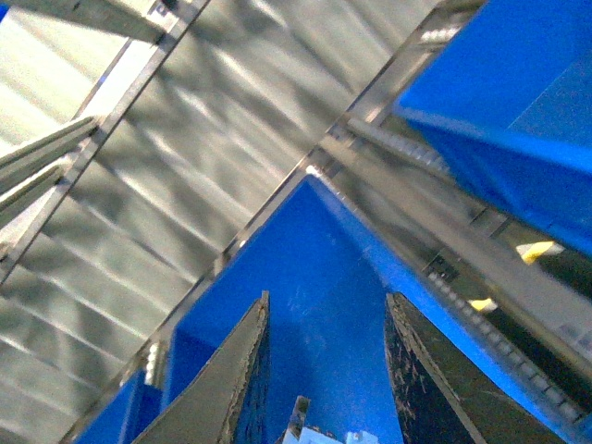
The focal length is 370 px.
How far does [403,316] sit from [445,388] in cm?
2.1

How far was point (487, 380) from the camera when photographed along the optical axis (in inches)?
2.63

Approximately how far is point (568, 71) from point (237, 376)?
69.0cm

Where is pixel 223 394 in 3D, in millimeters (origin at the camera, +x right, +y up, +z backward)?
(-13, -30, -64)

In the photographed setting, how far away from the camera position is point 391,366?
0.090m

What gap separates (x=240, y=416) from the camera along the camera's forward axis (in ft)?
0.217

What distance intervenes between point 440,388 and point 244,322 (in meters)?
0.043

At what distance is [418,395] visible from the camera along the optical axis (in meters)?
0.075

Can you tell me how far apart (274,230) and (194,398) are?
588 millimetres

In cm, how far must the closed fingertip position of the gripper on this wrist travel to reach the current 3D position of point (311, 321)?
56.4

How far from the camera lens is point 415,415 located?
0.250ft

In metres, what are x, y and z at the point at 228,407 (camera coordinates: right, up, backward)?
(-0.012, -0.031, -0.062)

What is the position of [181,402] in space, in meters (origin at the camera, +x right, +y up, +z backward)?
(-0.020, -0.030, -0.062)

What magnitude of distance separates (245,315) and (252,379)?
18mm

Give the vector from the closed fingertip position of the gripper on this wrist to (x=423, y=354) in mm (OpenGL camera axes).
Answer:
(18, -3, 27)

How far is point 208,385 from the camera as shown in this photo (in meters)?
0.066

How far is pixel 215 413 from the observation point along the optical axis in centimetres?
6.0

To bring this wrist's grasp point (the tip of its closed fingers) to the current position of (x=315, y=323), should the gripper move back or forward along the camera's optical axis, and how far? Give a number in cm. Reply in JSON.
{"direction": "forward", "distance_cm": 53.5}

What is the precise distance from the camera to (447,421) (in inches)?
2.53

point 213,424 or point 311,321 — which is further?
point 311,321

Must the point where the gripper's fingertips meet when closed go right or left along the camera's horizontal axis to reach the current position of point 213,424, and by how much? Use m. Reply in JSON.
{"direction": "left", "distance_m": 0.021}

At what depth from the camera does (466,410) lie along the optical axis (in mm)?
61

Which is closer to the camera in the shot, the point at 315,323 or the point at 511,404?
the point at 511,404

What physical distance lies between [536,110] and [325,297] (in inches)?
17.67

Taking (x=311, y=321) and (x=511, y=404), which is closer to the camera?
(x=511, y=404)
